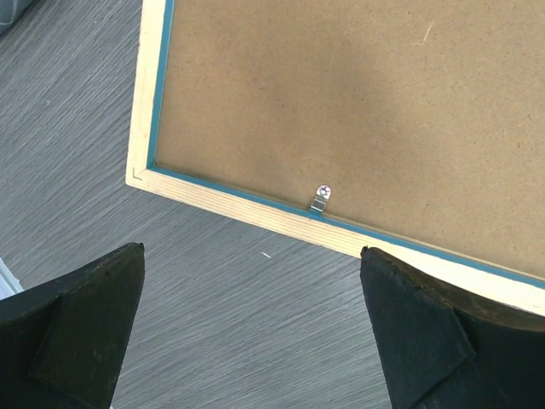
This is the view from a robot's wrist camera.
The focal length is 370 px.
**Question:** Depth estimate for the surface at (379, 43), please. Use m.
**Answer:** 0.200 m.

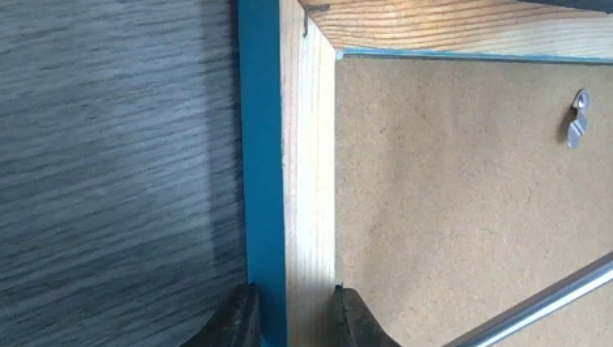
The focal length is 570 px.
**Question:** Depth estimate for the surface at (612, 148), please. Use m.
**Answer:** 0.220 m.

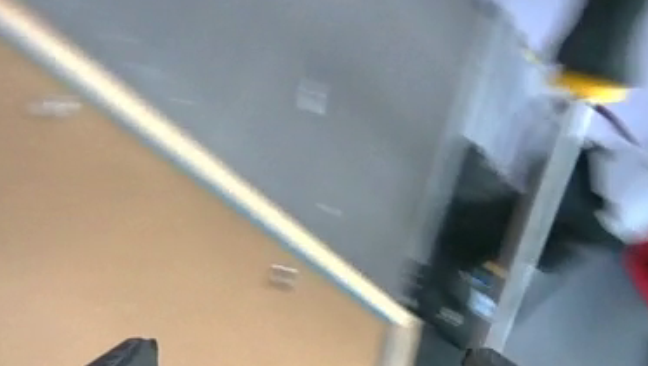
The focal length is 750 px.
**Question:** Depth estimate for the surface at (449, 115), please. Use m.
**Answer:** 0.718 m.

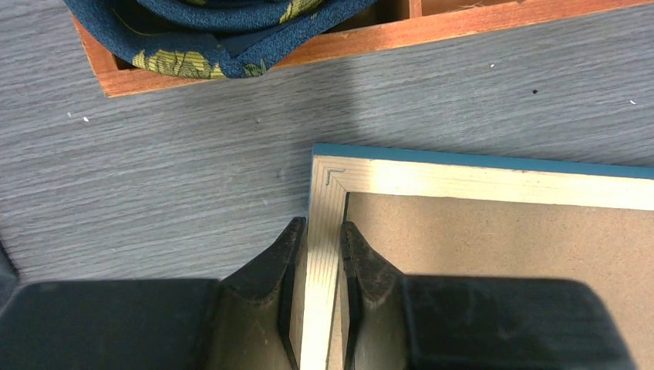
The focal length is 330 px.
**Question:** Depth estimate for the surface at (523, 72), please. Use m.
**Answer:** 0.142 m.

